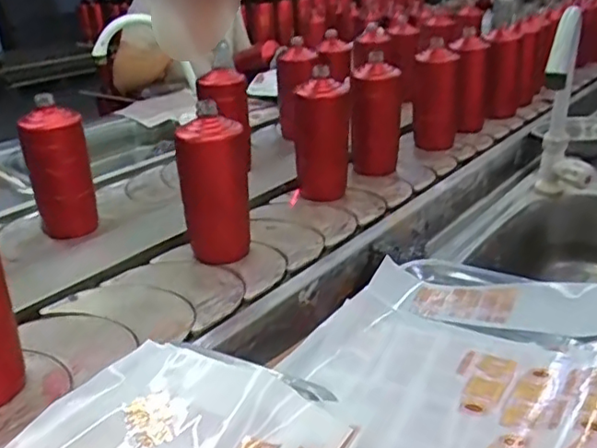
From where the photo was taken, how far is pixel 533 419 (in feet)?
1.609

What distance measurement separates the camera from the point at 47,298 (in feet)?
2.282

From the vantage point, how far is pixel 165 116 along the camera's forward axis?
1484 millimetres

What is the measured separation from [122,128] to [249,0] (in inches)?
30.77

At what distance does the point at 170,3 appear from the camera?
5.395 feet

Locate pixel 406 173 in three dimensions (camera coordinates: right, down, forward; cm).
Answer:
(18.3, -8.5, 102.5)

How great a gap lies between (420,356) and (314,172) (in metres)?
0.389

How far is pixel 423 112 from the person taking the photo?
1.121m

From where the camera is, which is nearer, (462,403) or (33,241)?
(462,403)

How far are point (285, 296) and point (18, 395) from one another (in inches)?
10.79

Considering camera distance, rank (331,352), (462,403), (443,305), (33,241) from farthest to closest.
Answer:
(33,241), (443,305), (331,352), (462,403)

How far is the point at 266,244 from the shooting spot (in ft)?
2.633

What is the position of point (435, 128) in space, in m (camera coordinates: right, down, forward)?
(0.257, -0.179, 1.139)

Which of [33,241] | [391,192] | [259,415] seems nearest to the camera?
[259,415]

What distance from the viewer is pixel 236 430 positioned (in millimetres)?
448

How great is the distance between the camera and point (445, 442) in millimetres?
485

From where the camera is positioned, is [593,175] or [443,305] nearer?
[443,305]

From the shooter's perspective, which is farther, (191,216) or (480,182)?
(480,182)

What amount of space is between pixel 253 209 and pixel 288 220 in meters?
0.063

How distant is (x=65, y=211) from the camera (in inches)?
32.26

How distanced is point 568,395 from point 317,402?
219 millimetres

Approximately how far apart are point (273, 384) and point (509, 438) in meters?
0.192

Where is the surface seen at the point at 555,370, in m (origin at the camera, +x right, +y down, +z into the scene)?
(0.235, 0.134, 0.556)
